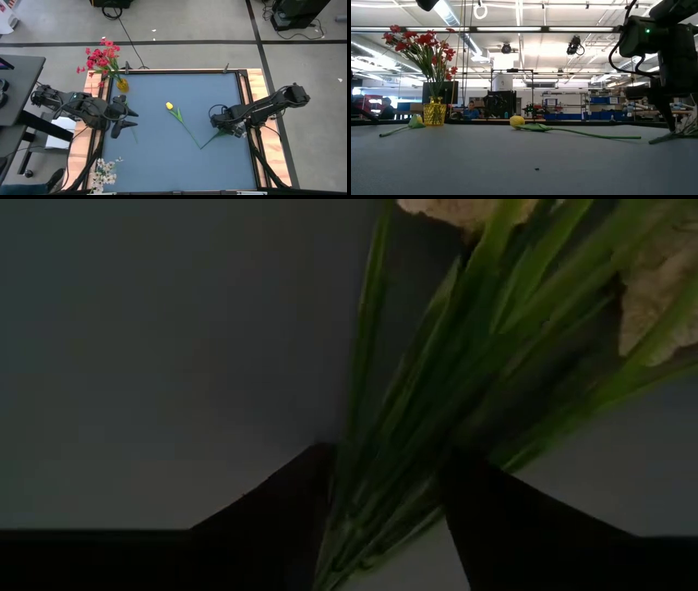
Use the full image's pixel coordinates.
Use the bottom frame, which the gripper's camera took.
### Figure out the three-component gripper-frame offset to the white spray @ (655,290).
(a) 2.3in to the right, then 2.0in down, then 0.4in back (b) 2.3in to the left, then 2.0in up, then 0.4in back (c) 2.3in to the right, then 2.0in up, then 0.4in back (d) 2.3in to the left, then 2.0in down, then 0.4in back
(c) 2.3in to the right, then 2.0in up, then 0.4in back

